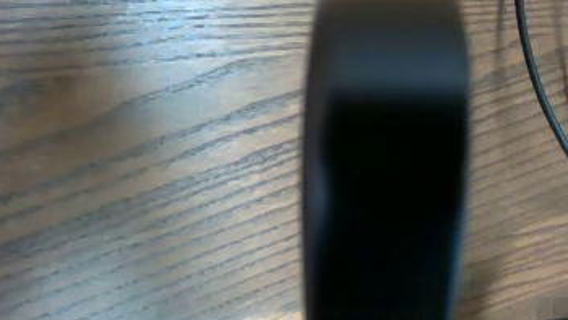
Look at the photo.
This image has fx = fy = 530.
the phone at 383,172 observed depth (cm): 4.2
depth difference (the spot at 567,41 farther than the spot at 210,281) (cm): 6.6
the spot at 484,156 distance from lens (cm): 29.5
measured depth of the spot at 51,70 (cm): 20.1
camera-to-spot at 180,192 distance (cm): 22.8
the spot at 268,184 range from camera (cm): 24.4
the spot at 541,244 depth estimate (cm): 33.0
